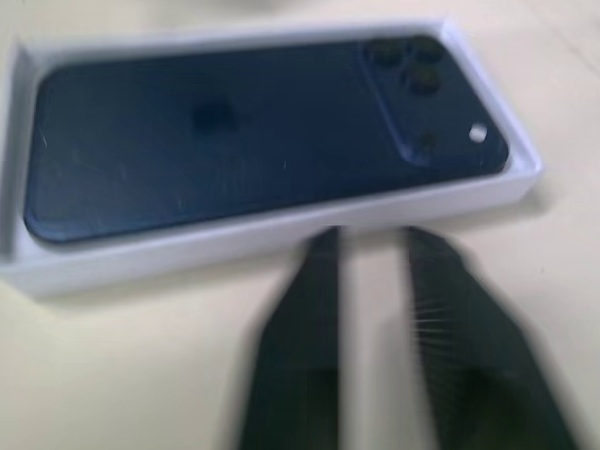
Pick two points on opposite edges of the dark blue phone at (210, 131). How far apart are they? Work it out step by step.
Actual size ≈ 15.6 cm
Endpoints: (30, 159), (474, 91)
Size in pixels = √((474 − 30)² + (159 − 91)²) = 449 px
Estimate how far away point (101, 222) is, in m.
0.109
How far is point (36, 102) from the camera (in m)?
0.126
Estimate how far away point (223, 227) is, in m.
0.115
